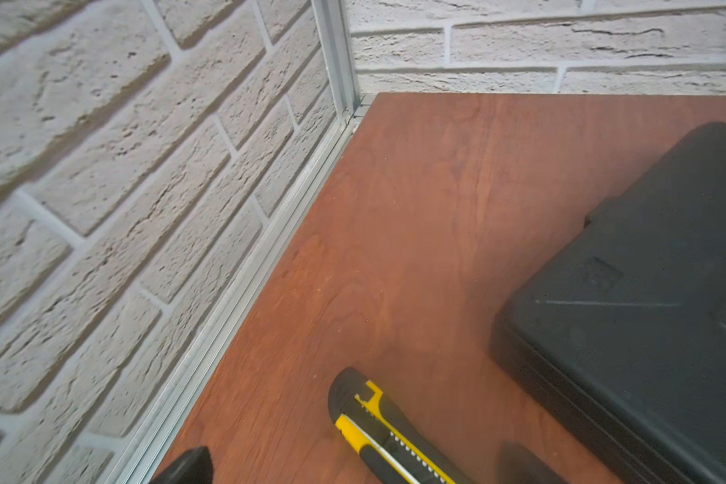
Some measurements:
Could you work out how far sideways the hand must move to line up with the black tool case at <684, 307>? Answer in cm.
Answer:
Right by 17.4cm
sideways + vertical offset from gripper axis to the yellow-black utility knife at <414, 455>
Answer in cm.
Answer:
Right by 3.6cm; down by 9.1cm
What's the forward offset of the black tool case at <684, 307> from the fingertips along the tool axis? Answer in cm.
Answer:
Approximately 7.7cm
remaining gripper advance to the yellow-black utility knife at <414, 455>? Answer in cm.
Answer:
Approximately 6.4cm
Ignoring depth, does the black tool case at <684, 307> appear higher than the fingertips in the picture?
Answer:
Yes
